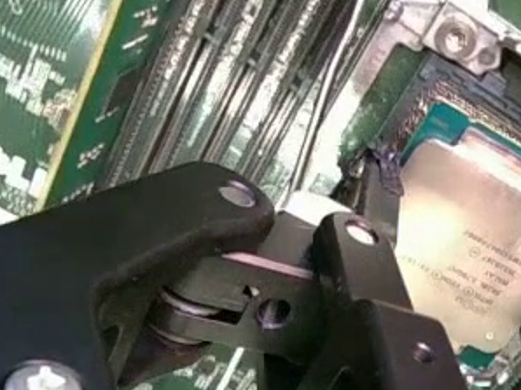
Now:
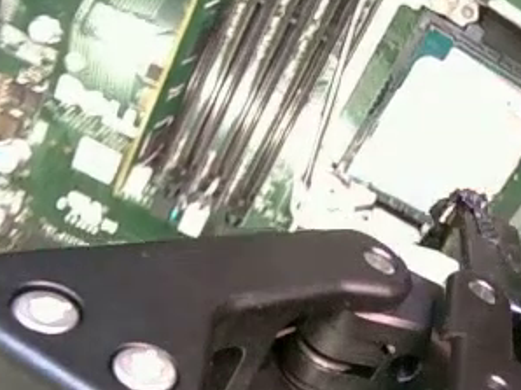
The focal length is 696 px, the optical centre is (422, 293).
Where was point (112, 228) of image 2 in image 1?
hidden
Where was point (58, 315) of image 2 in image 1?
on the gripper
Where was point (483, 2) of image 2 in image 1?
[508, 45]
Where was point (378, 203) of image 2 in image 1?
hidden
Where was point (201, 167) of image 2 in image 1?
hidden
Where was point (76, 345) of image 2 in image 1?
on the gripper
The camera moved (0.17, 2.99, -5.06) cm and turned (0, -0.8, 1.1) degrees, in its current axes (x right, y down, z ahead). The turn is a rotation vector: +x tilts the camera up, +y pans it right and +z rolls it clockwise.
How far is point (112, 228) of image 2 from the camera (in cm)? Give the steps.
Match in image 1: hidden, so can't triangulate
Depth ≈ 24.1 cm
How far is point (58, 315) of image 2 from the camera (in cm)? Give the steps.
Match in image 1: it moves with the camera, so can't triangulate
Depth ≈ 7.2 cm
